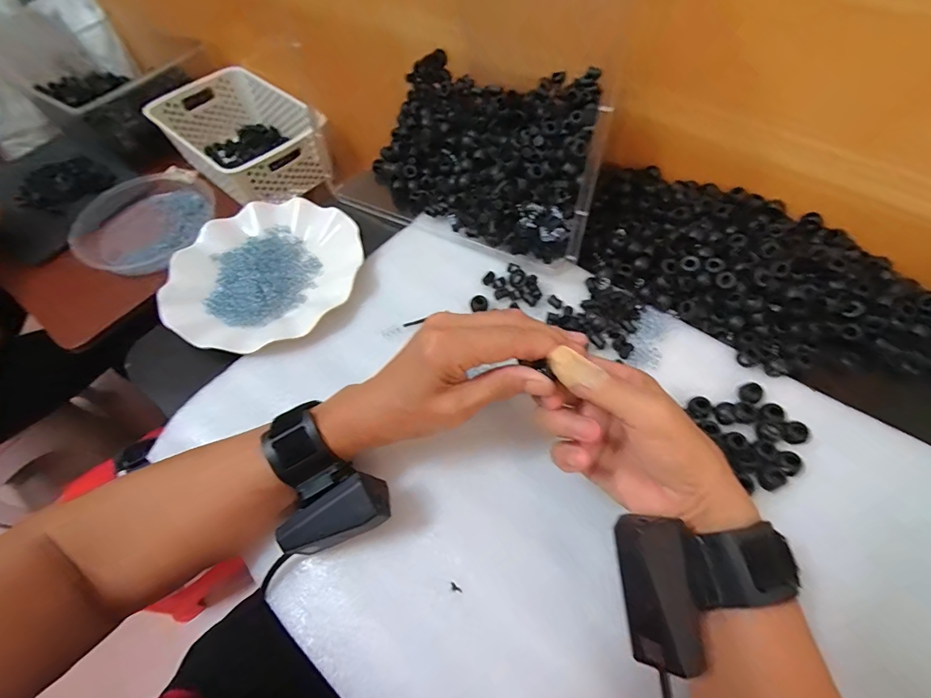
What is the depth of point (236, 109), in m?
0.736
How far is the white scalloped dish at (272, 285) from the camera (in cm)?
41.0
